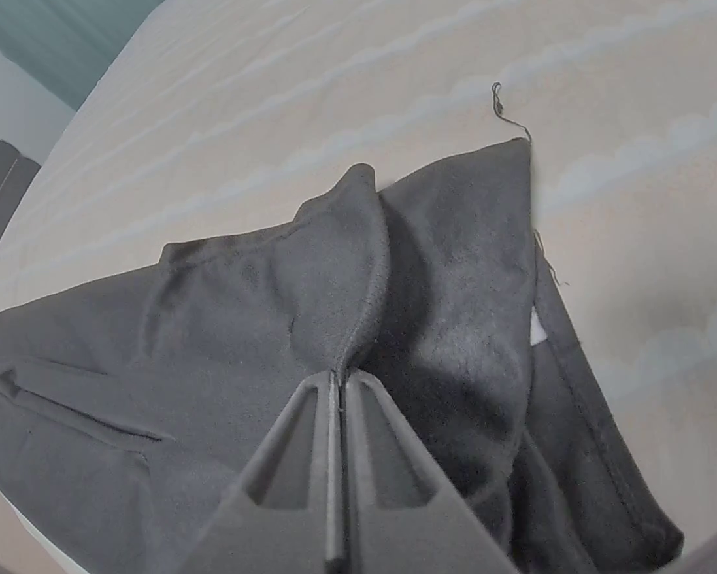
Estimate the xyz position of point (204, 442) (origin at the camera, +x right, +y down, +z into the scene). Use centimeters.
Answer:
(-6.6, 7.2, 14.0)

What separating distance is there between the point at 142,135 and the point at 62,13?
190.9 cm

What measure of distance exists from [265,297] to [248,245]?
3.5 cm

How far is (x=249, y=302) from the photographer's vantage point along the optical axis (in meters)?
0.153

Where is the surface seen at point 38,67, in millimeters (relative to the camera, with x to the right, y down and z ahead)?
(-2054, -1260, 1284)

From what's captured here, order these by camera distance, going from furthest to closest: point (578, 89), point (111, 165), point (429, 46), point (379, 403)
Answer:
point (111, 165) → point (429, 46) → point (578, 89) → point (379, 403)

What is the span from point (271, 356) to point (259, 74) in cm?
25.8

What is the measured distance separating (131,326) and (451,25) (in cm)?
28.9

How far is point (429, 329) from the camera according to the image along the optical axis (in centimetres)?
12.0

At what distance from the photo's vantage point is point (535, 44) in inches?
5.89

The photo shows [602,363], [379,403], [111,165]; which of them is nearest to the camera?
[379,403]

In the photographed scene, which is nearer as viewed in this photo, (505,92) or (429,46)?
(505,92)

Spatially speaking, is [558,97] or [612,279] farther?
[558,97]

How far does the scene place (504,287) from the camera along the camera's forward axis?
0.116 metres

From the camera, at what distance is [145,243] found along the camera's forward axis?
23.7cm

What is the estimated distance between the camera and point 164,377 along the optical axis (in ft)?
0.535

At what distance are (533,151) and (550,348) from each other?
86mm

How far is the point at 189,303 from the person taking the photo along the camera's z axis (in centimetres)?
17.0

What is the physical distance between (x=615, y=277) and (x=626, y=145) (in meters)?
0.061

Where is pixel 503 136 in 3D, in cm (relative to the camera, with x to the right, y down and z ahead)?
(7.1, -6.8, 14.4)

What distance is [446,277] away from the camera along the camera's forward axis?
12.3 cm

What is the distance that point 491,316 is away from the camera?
11.4cm

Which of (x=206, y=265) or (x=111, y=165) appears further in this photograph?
(x=111, y=165)
